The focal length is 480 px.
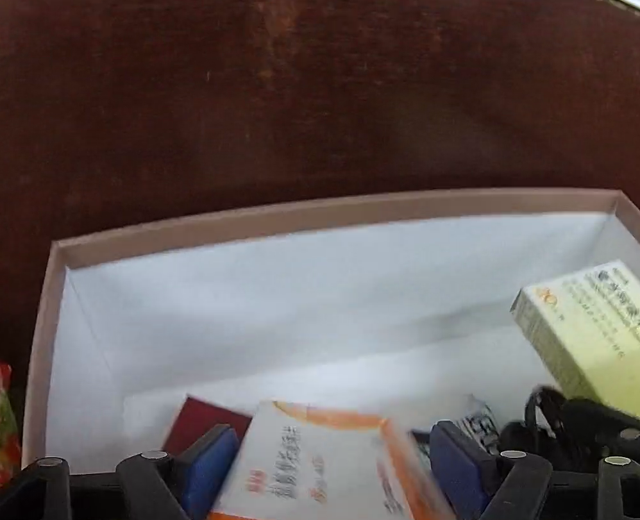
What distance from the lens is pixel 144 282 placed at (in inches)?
7.84

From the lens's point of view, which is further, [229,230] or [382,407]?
[382,407]

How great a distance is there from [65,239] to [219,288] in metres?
0.07

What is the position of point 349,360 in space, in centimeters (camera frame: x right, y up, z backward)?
(1.8, -6.1, -28.7)

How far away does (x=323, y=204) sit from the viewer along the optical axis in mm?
207

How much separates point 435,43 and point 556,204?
117mm

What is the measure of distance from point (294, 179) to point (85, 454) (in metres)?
0.14

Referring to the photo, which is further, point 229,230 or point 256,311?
point 256,311

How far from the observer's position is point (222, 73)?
0.17m

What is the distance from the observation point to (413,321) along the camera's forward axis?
27.6cm

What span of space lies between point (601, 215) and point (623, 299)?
3.25 inches

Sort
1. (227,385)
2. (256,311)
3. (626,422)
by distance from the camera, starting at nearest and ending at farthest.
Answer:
1. (626,422)
2. (256,311)
3. (227,385)

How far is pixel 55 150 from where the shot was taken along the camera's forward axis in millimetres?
167

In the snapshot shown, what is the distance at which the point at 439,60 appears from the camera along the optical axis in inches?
7.38

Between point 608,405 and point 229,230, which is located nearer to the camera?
point 608,405

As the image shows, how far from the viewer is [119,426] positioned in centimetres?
22.2

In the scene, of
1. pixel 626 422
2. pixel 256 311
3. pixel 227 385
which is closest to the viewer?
pixel 626 422

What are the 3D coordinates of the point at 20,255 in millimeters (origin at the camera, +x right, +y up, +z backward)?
(-136, 6, -188)

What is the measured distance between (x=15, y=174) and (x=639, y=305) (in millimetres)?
279

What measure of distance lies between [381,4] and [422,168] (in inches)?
3.20

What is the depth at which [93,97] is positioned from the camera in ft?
0.53

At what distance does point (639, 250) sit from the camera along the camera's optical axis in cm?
23.5

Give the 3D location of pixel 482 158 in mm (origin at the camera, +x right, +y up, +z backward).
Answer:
(79, 52, -223)
